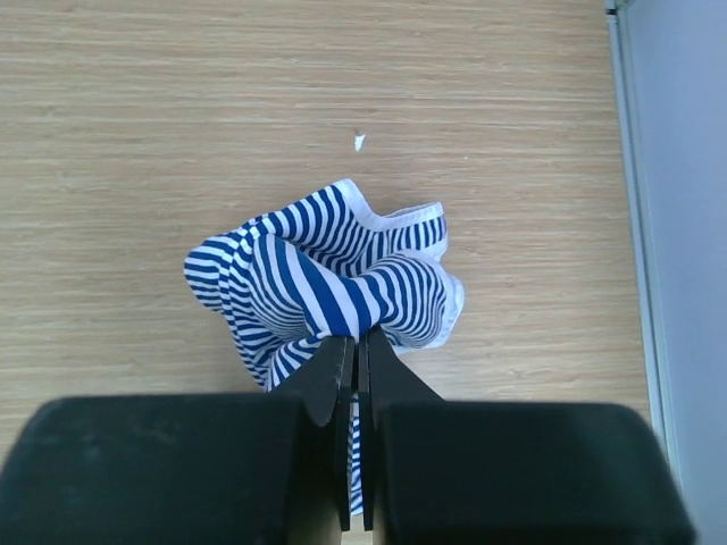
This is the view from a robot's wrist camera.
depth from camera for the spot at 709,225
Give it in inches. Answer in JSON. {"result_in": 17.3}
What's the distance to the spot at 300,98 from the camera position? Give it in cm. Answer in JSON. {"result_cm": 46.5}
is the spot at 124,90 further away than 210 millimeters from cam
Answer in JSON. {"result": true}
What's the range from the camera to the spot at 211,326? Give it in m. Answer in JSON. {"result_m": 0.431}
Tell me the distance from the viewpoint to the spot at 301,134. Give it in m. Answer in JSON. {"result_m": 0.461}
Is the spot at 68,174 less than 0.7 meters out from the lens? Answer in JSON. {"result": true}
